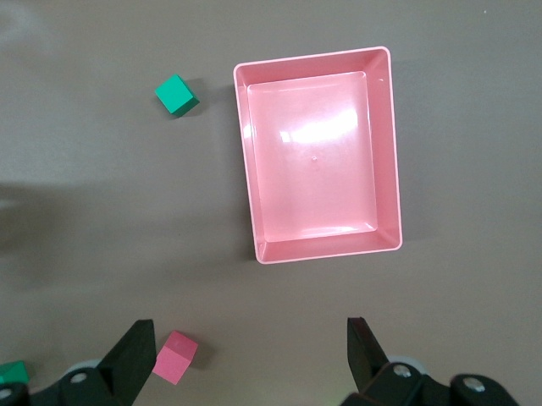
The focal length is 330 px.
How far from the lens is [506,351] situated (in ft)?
2.187

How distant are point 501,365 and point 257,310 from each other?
517 mm

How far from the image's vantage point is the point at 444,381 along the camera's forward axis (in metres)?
0.679

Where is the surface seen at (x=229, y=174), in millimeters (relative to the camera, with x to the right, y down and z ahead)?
(-82, -57, 625)

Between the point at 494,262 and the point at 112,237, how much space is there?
758mm

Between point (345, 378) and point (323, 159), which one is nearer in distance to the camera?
point (323, 159)

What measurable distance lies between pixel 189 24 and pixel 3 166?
449 mm

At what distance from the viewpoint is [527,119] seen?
59.9 cm

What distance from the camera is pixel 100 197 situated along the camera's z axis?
2.086ft

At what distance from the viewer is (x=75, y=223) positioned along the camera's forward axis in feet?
2.112

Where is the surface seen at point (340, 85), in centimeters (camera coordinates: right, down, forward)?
(12.4, -21.8, 59.7)

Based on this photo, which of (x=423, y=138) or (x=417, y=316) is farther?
(x=417, y=316)

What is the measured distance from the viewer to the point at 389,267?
64.6 centimetres

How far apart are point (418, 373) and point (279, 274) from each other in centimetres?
55.6

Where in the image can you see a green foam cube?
(13,372)

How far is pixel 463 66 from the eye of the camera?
1.932 ft

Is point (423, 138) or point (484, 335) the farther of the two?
point (484, 335)

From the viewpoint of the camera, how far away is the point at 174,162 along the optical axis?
0.624 m
